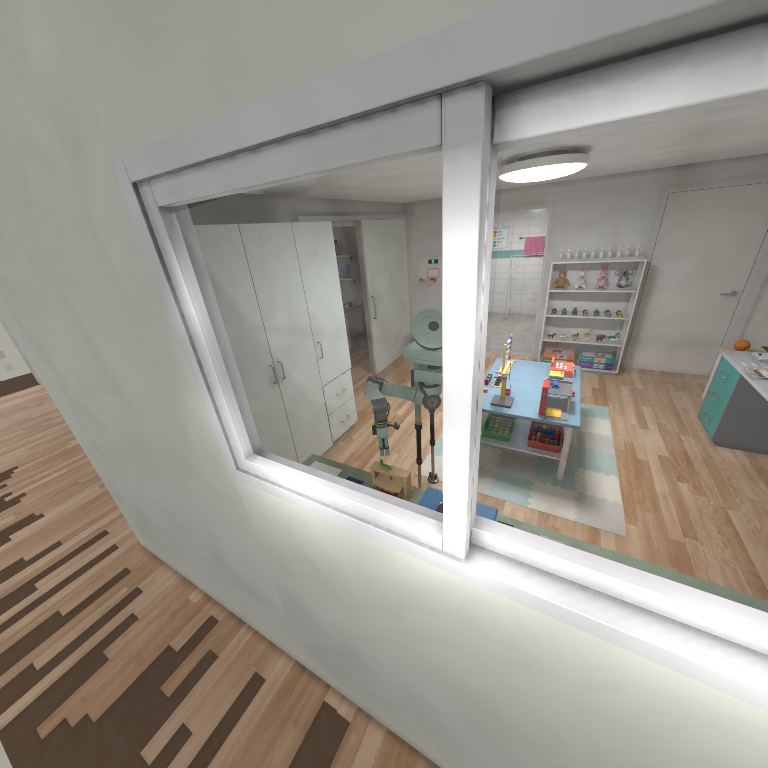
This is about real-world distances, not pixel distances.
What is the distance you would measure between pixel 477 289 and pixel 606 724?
94.3cm

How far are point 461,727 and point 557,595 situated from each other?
31.90 inches

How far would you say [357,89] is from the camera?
1.286 feet

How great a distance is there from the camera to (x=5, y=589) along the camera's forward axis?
2.100 metres

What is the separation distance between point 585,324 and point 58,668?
5.651m

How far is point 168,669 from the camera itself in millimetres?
1626

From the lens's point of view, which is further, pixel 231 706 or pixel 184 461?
pixel 231 706

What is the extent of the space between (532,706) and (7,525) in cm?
396.8

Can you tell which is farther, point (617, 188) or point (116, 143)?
point (617, 188)

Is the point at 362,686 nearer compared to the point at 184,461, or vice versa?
the point at 184,461

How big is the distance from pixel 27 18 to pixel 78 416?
166.4 cm

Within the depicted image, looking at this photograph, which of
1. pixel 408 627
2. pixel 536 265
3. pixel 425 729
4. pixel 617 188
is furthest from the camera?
pixel 536 265

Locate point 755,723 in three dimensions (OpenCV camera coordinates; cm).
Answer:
(58.2, 53.2, 49.4)

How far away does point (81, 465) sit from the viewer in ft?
10.806

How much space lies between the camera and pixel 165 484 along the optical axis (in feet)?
4.728

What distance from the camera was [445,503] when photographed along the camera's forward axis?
635mm

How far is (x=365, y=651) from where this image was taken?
44.43 inches

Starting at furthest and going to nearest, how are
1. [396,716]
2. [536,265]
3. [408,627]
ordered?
[536,265] → [396,716] → [408,627]

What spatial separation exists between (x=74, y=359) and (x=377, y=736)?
2052 millimetres

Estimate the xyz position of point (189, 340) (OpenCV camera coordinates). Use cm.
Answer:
(-51.2, -11.4, 82.9)

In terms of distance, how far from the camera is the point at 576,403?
250.4cm

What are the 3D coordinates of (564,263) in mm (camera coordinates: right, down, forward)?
(2196, -1466, 3835)

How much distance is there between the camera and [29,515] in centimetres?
270.5
